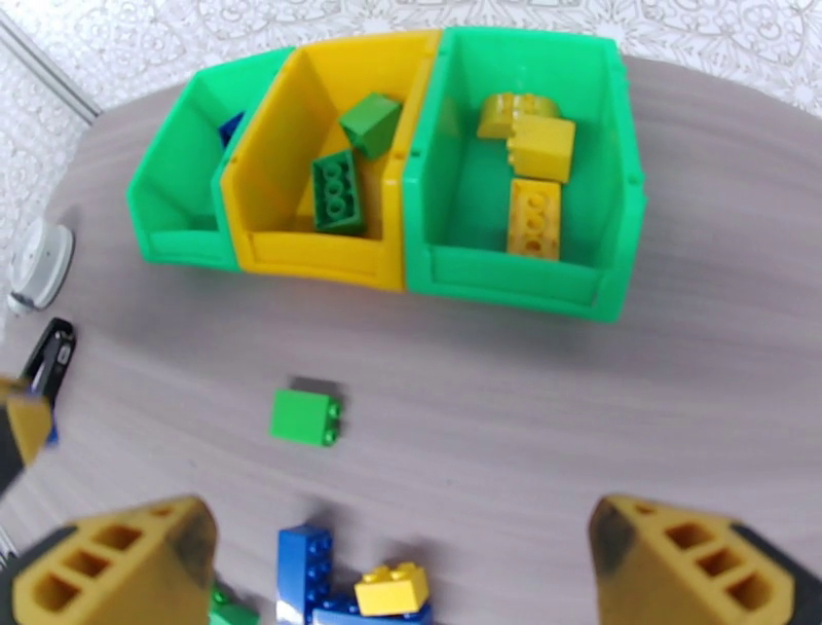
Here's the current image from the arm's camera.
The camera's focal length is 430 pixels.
[request] From the wrist camera view, is the yellow bin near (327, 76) on the gripper's left side?
[reply] yes
[request] offset fingertips→the yellow brick near (386, 591), gripper frame, all three axes
[reply] left by 0.013 m; down by 0.134 m; forward by 0.046 m
[request] Relative to my gripper, is the small green lego near (303, 417) on the left or the right?
[reply] left
[request] Can you tell me the distance from the gripper's fingers to the green brick near (338, 205)?
[reply] 0.237 m
[request] How far does the hand need to go straight ahead to be even with the small green lego near (303, 417)?
[reply] 0.139 m
[request] Say whether I should move up or down, in my camera's view, to point at the yellow bin.
[reply] up
